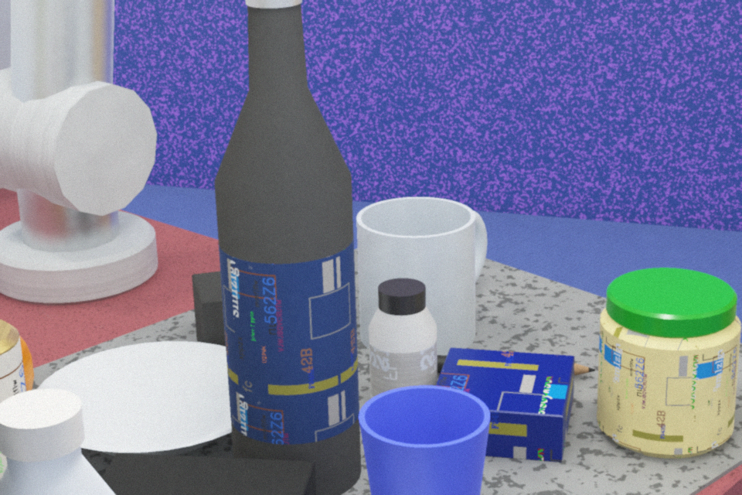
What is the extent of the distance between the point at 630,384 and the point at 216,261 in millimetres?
450

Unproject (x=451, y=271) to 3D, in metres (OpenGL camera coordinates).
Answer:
(0.056, -0.016, -0.986)

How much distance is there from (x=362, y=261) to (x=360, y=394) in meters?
0.101

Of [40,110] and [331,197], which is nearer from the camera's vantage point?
[331,197]

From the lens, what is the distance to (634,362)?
0.847 meters

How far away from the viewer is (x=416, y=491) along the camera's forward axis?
0.717 m

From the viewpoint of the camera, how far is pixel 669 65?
10.201 ft

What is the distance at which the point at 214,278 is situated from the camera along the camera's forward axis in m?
1.014

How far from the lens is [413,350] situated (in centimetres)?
89.4

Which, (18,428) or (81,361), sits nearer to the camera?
(18,428)

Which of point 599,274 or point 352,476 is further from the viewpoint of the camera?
point 599,274

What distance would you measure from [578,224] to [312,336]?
8.278ft

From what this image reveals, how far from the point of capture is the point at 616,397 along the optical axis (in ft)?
2.838

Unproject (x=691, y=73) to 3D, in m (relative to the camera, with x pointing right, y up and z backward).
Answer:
(0.692, 0.377, -3.101)

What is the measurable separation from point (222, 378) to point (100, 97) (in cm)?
25.9

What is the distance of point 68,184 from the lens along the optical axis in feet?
3.538

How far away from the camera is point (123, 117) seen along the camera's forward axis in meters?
1.106

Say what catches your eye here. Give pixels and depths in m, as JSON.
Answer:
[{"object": "box", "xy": [517, 398], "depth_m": 0.875}, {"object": "bottle", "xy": [402, 338], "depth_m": 0.890}]
